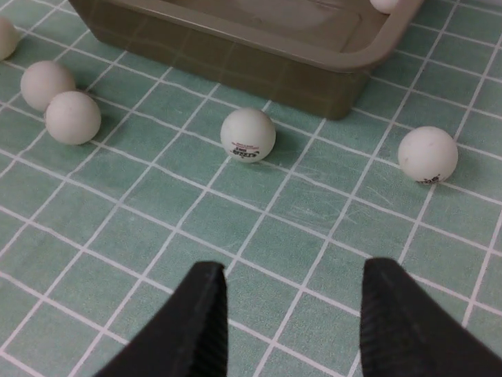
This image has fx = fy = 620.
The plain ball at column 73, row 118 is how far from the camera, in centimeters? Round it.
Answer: approximately 46 centimeters
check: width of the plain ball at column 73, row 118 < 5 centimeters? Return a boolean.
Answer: true
